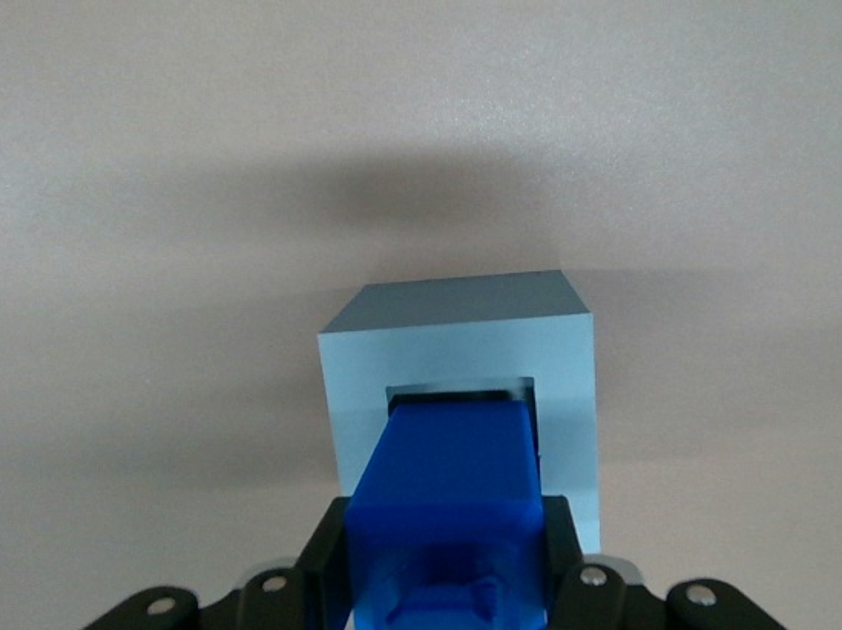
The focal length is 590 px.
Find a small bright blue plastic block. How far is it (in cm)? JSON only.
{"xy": [445, 509], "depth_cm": 13.2}
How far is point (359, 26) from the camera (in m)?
0.248
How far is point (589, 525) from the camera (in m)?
0.209
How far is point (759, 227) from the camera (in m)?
0.269
